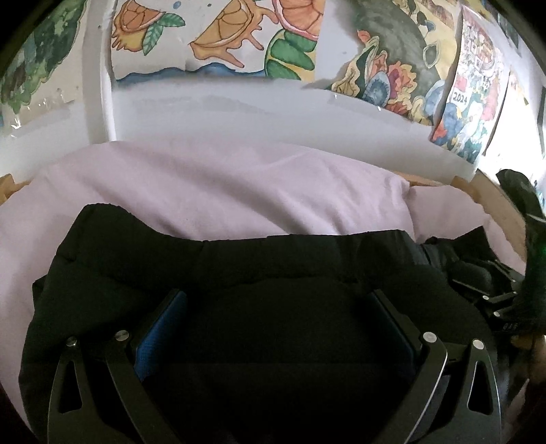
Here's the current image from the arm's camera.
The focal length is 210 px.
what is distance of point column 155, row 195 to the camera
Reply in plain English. Along the camera's viewing axis, point column 155, row 195 is 13.7 cm out.
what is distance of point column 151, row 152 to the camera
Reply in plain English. Along the camera's viewing axis, point column 151, row 152 is 16.9 cm out.
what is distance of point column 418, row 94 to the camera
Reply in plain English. Along the camera's viewing axis, point column 418, row 94 is 23.5 cm out.
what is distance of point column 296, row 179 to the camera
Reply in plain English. Along the camera's viewing axis, point column 296, row 179 is 20.1 cm out.
